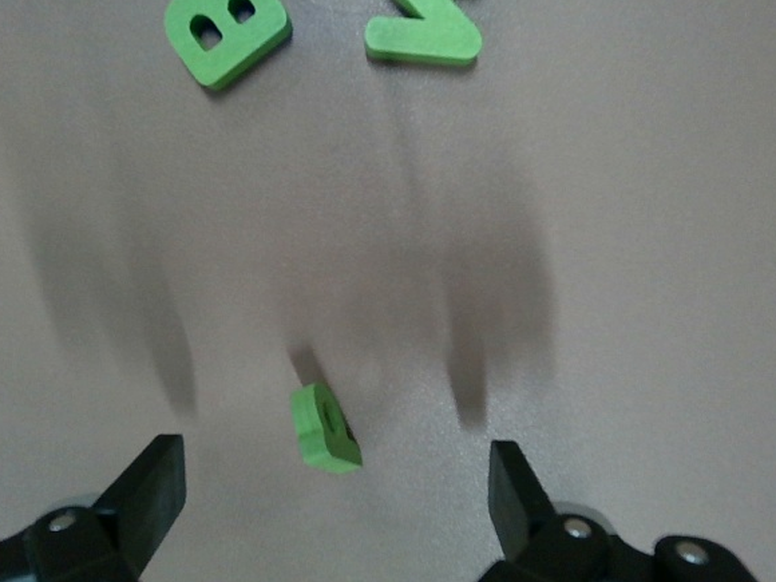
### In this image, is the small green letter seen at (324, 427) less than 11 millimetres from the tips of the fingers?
no

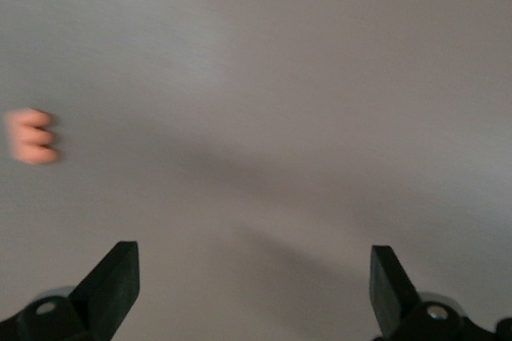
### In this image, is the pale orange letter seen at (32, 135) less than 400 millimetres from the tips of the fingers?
yes

